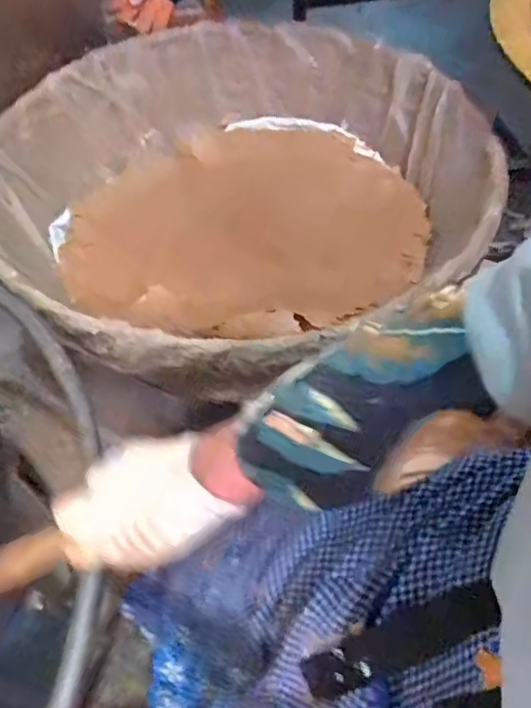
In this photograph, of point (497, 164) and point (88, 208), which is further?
point (88, 208)

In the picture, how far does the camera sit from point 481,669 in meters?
0.316

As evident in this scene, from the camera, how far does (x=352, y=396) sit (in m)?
0.362

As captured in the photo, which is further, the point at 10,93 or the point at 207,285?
the point at 10,93

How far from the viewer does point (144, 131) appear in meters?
1.232

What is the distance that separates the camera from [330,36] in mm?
1058

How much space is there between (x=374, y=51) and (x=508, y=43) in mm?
295

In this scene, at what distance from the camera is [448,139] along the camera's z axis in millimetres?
1031

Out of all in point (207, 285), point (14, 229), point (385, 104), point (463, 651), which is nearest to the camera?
point (463, 651)

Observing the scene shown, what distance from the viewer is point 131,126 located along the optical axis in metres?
1.206

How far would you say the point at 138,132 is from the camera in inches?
48.03

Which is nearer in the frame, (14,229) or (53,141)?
(14,229)

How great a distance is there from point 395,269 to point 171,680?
62.8 centimetres

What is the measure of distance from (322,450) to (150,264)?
72.1 cm

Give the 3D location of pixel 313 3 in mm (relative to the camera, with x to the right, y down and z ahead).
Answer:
(107, -770, 1308)

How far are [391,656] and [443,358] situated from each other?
214mm

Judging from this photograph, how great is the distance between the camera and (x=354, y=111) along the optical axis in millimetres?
1146

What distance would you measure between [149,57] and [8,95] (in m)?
0.296

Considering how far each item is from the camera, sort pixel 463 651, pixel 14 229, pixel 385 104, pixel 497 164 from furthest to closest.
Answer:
pixel 385 104 → pixel 14 229 → pixel 497 164 → pixel 463 651

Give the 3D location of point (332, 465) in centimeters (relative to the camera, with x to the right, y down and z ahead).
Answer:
(4.3, 7.2, 37.0)

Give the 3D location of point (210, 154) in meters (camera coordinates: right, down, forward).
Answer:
(-0.103, -0.374, 1.111)

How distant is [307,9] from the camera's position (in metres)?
1.348

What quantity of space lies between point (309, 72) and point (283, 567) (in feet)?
3.168
